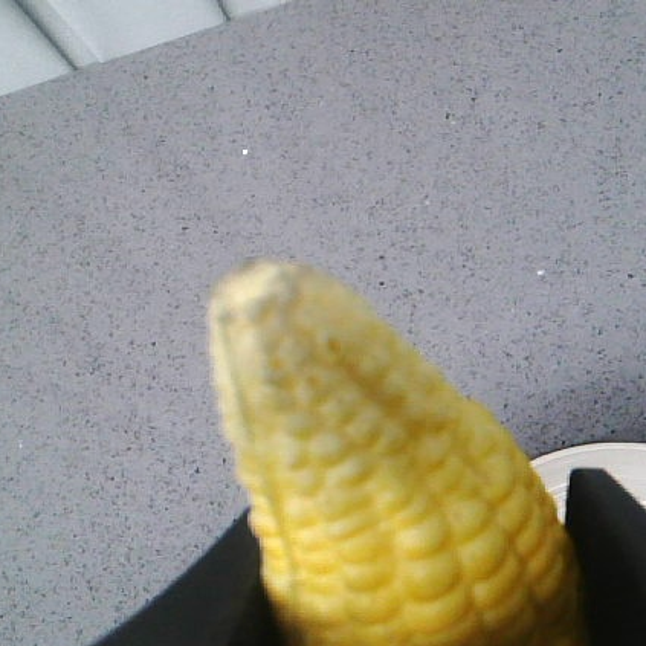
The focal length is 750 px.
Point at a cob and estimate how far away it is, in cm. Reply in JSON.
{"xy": [422, 581], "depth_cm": 8.7}
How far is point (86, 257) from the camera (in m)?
0.495
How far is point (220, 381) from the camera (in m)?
0.083
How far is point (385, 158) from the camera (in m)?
0.479
